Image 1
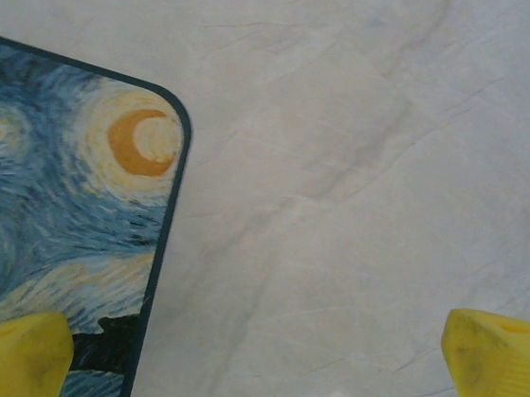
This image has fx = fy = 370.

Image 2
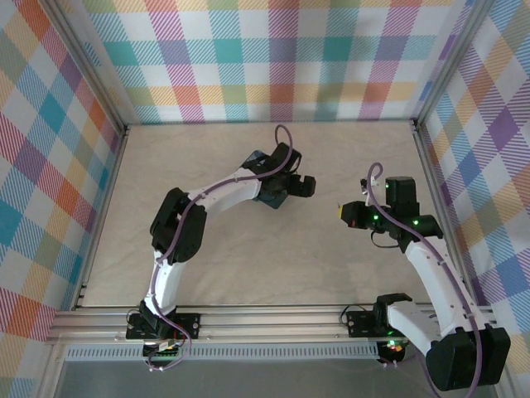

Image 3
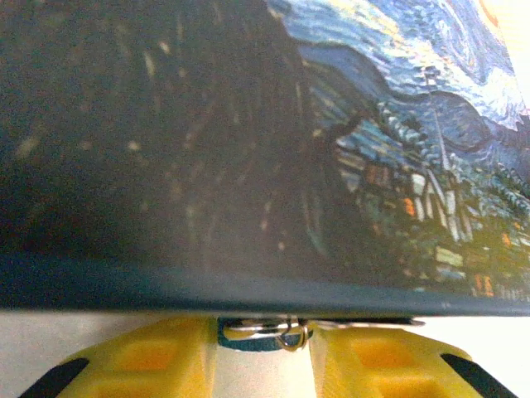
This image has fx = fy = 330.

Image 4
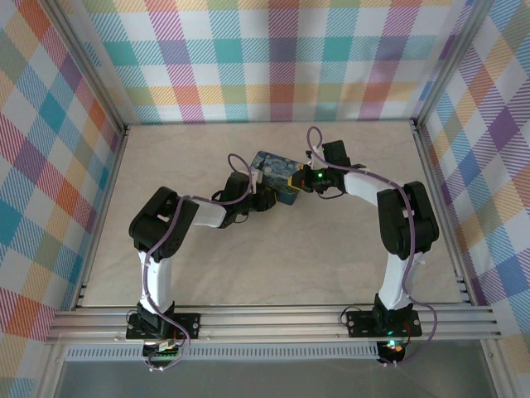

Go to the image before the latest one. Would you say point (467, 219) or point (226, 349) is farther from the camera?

Checking point (467, 219) against point (226, 349), the farther from the camera turns out to be point (226, 349).

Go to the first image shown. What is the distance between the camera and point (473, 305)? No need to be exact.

Point (473, 305) lies at roughly 23 centimeters from the camera.

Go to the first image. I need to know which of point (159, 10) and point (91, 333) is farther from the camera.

Out of point (159, 10) and point (91, 333), the one further from the camera is point (159, 10).

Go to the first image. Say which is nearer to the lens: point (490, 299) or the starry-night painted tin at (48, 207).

Between the starry-night painted tin at (48, 207) and point (490, 299), the nearer to the camera turns out to be the starry-night painted tin at (48, 207).

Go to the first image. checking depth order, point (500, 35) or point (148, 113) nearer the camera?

Of the two, point (500, 35) and point (148, 113), the one nearest the camera is point (148, 113).

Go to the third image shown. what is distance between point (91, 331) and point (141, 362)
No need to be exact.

The actual distance between point (91, 331) and point (141, 362) is close to 2 centimeters.

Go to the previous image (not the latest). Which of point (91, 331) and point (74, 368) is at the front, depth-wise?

Between point (91, 331) and point (74, 368), the one that comes first in depth is point (74, 368).

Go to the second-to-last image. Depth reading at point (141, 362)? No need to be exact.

Measured from the camera, point (141, 362) is 7 centimeters away.

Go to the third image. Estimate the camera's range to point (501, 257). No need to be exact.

Relative to the camera, point (501, 257) sits at a depth of 6 centimeters.

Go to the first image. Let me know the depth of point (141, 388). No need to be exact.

The depth at point (141, 388) is 16 centimeters.

